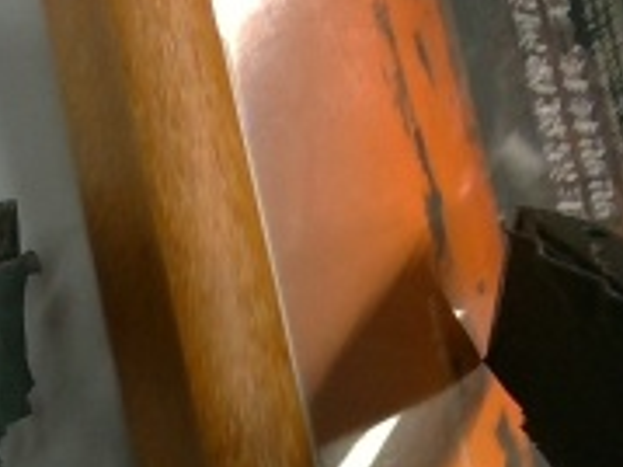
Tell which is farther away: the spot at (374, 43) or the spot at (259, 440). the spot at (374, 43)
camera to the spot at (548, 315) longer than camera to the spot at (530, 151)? no
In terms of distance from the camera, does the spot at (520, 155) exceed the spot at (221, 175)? yes
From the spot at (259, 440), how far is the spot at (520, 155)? roughly 6.4 cm
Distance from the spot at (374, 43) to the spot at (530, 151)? roughly 3.2 cm
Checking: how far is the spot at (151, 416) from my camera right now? roughly 7.1 cm
